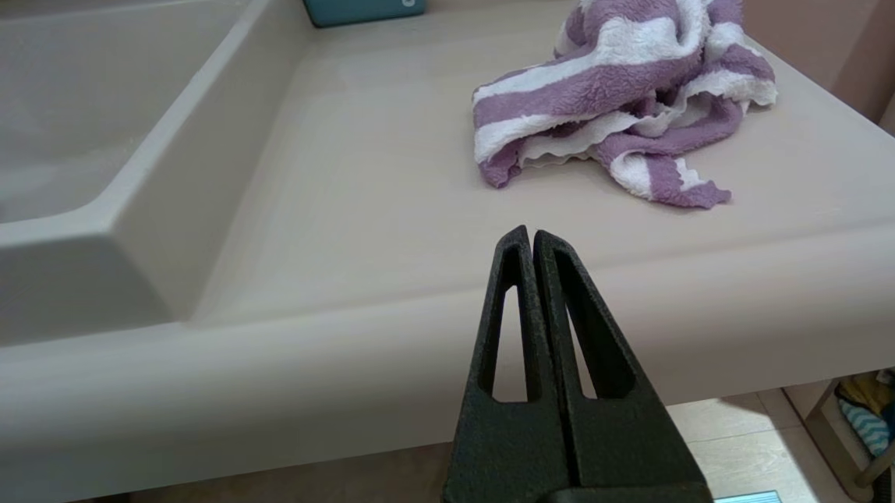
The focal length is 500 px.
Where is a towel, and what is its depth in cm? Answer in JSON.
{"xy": [651, 80], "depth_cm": 26.1}
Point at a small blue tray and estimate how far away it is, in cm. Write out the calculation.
Position in the image: (388, 6)
Edge pixels: (305, 4), (425, 4)
Apparent span = 425 - 305 = 120 px
Actual span ≈ 10.5 cm
Distance = focal length * actual span / apparent span = 500 * 10.5 / 120 = 43.8 cm
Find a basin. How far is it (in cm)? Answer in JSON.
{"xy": [145, 74], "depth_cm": 40.8}
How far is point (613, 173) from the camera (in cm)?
26.5
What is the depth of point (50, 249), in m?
0.190
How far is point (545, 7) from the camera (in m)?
0.448
